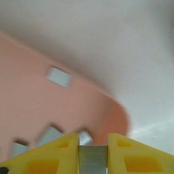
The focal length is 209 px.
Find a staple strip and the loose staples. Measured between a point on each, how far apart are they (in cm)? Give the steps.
Staple strip: at (93, 172), depth: about 8.5 cm
Loose staples: at (59, 76), depth: about 17.0 cm
Gap across the image: about 4.4 cm
Depth gap = 17.0 - 8.5 = 8.5 cm
Straight-line distance = sqrt(gap across the image^2 + depth gap^2) = sqrt(4.4^2 + 8.5^2) = 9.6 cm
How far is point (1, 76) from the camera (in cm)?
17.6
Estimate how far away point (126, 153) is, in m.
0.072
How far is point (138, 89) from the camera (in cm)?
17.5
